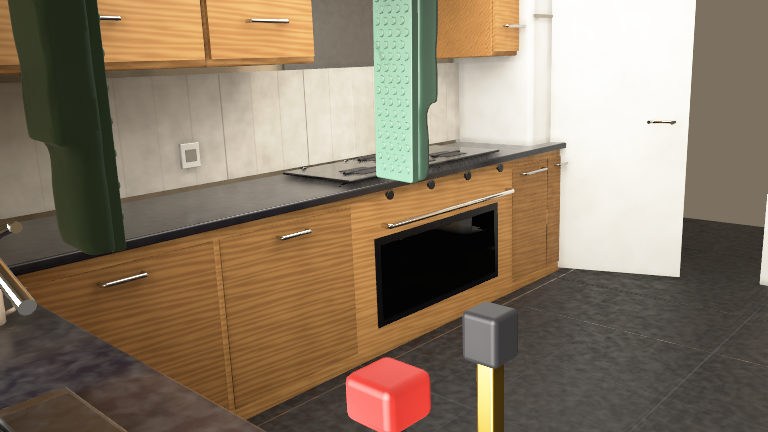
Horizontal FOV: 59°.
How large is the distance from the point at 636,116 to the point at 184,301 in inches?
121.98

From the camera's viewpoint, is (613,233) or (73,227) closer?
(73,227)

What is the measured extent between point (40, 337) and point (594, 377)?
8.023ft

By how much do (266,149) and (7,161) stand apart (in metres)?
1.268

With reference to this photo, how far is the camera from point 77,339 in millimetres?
1490

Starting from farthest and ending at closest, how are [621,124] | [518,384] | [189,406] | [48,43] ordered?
[621,124], [518,384], [189,406], [48,43]

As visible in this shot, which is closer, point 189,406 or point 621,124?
point 189,406

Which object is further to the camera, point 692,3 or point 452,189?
point 692,3

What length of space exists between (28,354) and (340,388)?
1.879 metres

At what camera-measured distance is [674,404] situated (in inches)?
113.43

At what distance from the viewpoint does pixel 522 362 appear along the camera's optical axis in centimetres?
333.6

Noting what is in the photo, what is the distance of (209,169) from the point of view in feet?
11.029

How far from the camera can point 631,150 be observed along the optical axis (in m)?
4.385

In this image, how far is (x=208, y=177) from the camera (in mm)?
3363

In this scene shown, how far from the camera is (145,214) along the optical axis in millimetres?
2776

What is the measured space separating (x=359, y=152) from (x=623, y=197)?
1789 millimetres

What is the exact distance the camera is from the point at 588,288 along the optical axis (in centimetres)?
435.4

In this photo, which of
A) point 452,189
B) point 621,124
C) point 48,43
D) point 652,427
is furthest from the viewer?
point 621,124

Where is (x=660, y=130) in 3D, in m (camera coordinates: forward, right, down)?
(4.290, 1.754, -0.542)

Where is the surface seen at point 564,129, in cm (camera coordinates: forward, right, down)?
(452.4, 120.8, -57.9)

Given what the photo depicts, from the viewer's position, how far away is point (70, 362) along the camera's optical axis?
4.501 ft

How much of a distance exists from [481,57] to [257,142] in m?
1.796

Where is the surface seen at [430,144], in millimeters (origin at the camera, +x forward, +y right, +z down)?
(4693, 323, -496)
